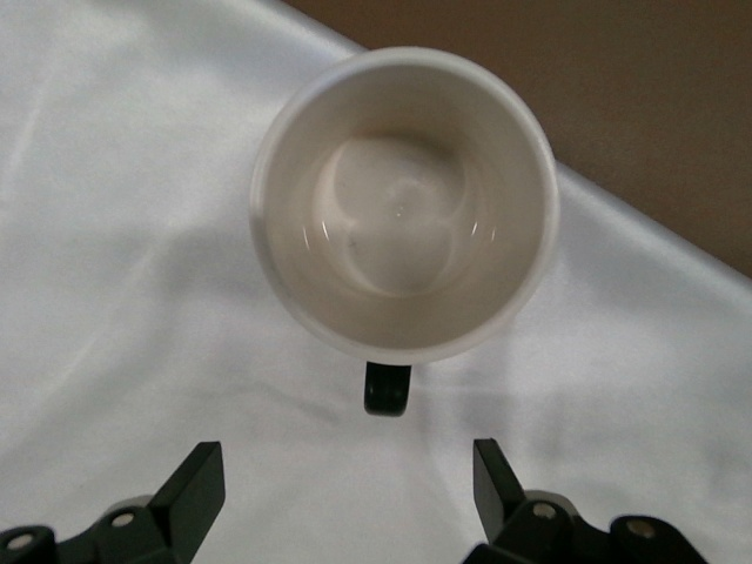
What's the depth to the cup @ <405, 194>, in centimetres? Digits only.
21.5
Judging by the image, how wide do you think the cup @ <405, 194> is, in centimetres? Digits only.
11.0
